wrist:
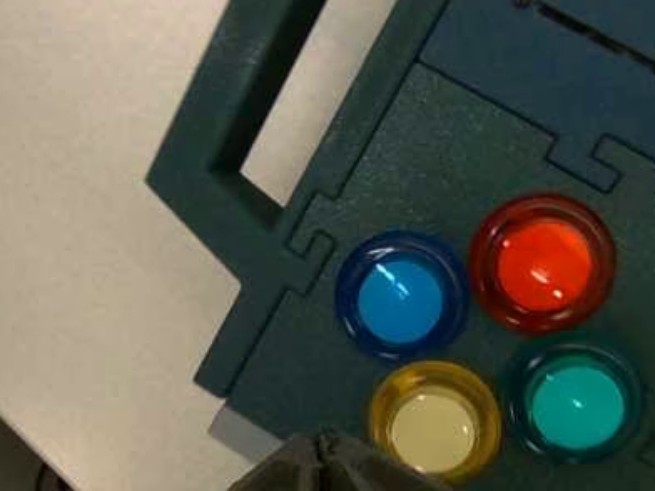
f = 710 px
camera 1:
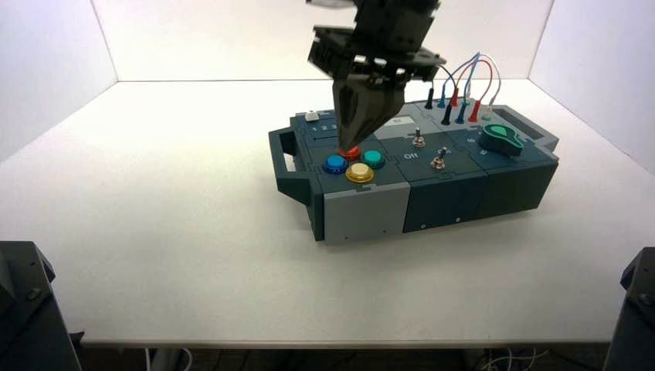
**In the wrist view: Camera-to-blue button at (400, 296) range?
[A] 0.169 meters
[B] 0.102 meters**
[A]

